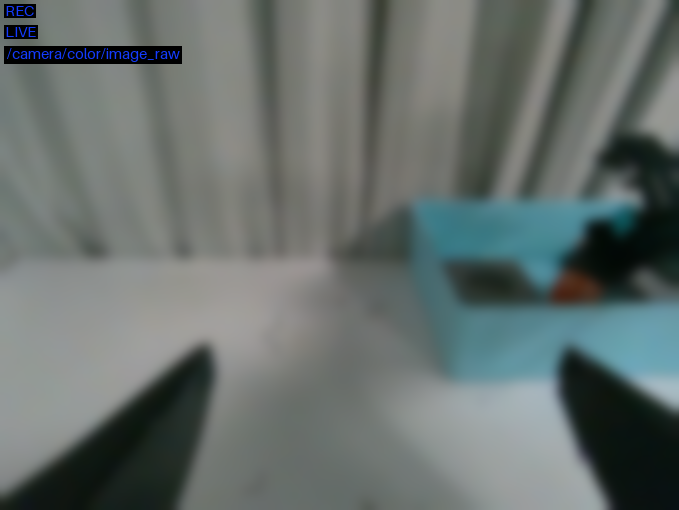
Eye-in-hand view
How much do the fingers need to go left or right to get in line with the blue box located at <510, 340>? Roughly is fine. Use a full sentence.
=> With respect to the gripper tips, the lateral displacement of the blue box located at <510, 340> is 0.15m right.
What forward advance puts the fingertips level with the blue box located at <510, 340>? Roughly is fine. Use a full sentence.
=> The blue box located at <510, 340> lies ahead of the gripper tips, along the gripper axis, by 0.23m.
